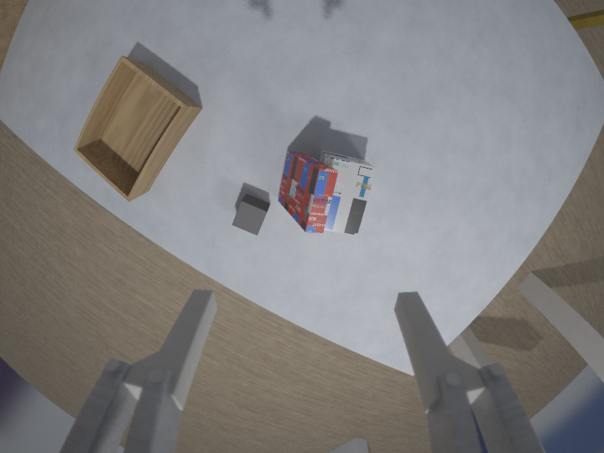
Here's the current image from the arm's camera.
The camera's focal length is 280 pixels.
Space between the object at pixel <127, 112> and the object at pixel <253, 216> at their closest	15.8 cm
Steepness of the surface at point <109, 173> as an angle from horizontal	89 degrees
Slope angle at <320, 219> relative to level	21 degrees
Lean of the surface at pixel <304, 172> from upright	21 degrees
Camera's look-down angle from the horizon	69 degrees
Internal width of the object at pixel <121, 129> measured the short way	14.8 cm
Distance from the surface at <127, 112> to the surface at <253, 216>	32.0 cm
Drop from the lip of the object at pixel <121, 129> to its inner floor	6.6 cm
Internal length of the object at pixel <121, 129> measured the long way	18.1 cm
